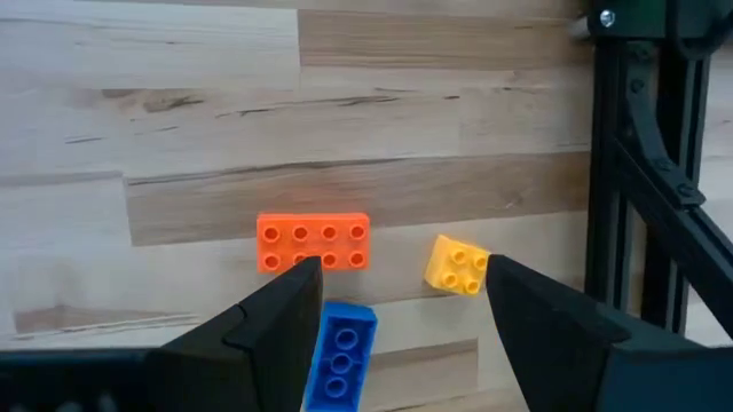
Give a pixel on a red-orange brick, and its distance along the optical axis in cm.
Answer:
[314, 243], 21.7 cm

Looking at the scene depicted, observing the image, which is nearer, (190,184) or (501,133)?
(190,184)

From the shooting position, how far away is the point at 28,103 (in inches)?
7.57

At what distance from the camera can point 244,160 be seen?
21.9 cm

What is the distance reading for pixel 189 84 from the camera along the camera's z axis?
207mm

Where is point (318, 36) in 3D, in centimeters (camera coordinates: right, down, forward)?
(-3.2, -10.1, 21.7)

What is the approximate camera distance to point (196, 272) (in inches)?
8.76

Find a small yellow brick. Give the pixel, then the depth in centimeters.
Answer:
(457, 266), 23.8 centimeters

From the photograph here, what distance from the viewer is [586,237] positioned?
10.46 inches

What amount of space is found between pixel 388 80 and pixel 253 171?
0.10m

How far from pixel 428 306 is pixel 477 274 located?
0.04 meters

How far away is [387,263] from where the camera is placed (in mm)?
247

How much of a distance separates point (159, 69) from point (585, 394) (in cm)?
23.4

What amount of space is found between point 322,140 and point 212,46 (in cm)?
8.0

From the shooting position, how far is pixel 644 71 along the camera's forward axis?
241mm

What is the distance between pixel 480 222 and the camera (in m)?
0.26

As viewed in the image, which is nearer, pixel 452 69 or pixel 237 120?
pixel 237 120

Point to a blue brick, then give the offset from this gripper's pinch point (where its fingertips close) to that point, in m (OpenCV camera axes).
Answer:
(341, 350), offset (-0.029, 0.070, 0.118)

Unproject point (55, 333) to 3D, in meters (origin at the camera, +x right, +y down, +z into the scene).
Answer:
(-0.183, 0.073, 0.211)
